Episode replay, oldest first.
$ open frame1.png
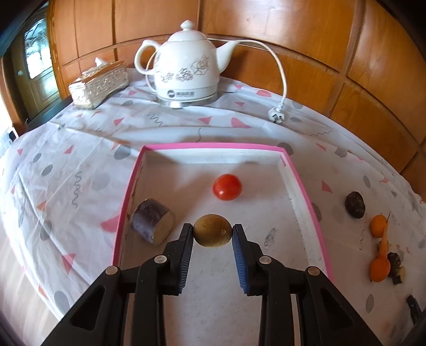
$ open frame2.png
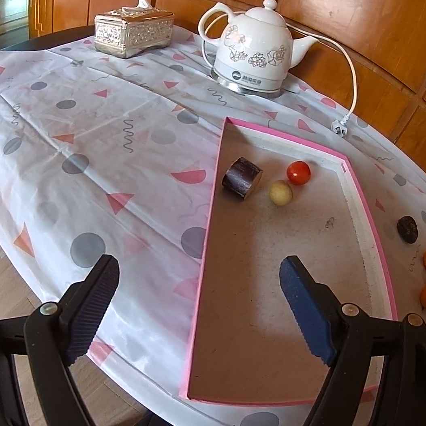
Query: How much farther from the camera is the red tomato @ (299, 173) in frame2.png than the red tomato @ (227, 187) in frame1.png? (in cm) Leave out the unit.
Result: 11
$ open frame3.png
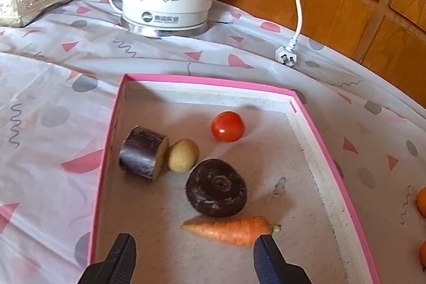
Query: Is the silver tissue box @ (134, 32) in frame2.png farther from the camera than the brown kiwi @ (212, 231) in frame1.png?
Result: yes
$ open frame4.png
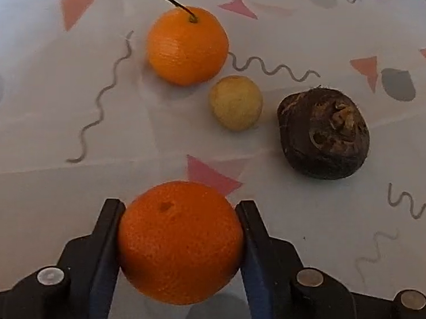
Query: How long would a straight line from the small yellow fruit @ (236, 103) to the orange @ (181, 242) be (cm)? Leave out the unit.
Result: 8
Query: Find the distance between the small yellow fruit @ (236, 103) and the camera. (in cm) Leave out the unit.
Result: 16
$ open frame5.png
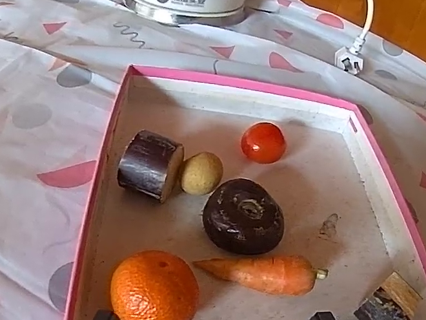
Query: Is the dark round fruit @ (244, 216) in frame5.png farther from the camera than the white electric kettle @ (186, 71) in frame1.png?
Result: no
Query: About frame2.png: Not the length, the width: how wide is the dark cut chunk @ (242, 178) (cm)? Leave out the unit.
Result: 3
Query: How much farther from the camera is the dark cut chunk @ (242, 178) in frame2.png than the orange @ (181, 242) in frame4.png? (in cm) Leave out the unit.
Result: 14
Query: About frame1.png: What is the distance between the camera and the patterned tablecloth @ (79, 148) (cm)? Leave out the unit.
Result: 22
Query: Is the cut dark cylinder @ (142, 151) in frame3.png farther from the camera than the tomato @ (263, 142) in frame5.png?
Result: no
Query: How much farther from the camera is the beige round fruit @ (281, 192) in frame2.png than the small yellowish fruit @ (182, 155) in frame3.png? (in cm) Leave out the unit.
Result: 4
